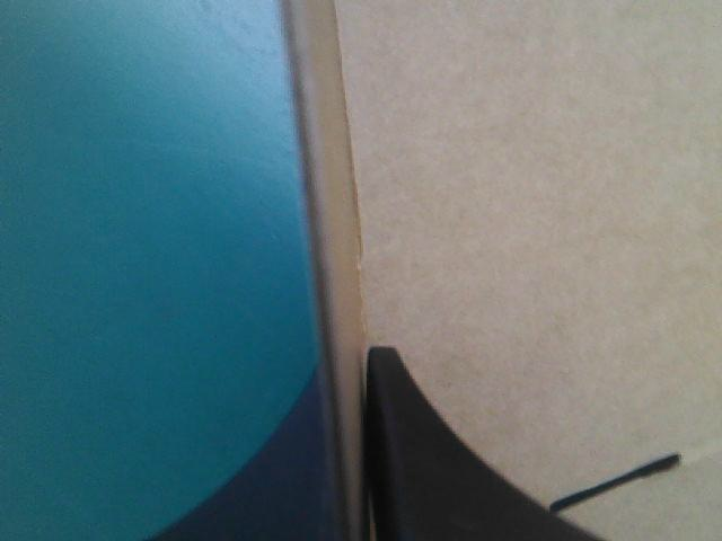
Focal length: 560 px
- How far away does the short dark slit located at (615, 479) sit from the point where this was shot?
- Around 26.0 cm
- Point (635, 498): less than 18 cm from camera? Reply YES or NO.
- NO
- How far into the scene is point (357, 105), counting from the camera?
- Around 28.1 cm
- How long would a straight line from point (357, 105) to the short dark slit located at (615, 479) be?
- Around 21.6 cm
